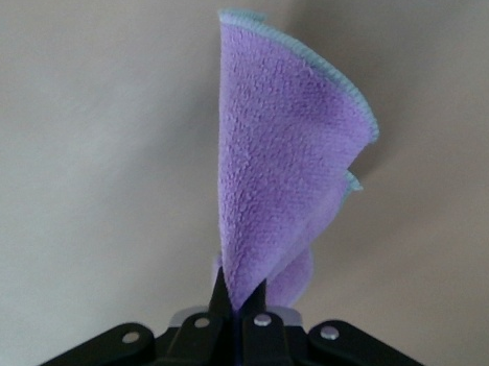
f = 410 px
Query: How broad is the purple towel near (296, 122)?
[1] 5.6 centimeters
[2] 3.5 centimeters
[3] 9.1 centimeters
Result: [1]
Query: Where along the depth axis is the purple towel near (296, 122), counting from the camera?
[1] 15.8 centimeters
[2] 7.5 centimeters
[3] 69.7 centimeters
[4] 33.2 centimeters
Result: [1]
